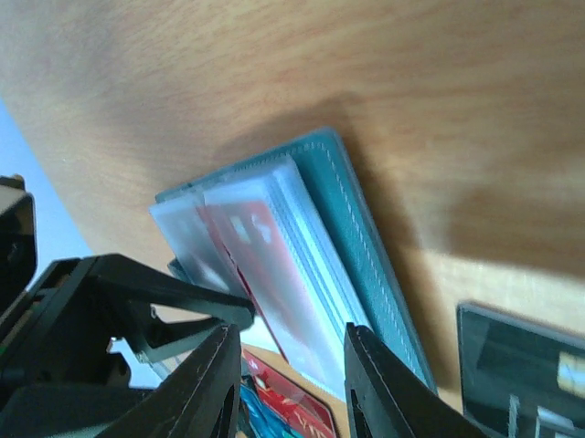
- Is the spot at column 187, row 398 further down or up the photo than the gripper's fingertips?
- The spot at column 187, row 398 is further down in the photo.
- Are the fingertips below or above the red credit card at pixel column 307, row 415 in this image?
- In the image, the fingertips are above the red credit card at pixel column 307, row 415.
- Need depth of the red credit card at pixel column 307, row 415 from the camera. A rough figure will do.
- About 22 cm from the camera.
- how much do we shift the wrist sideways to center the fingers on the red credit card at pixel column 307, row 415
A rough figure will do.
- Just about 1 cm to the right.
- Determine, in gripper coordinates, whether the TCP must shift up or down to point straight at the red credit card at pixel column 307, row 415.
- It's down in the gripper's frame.
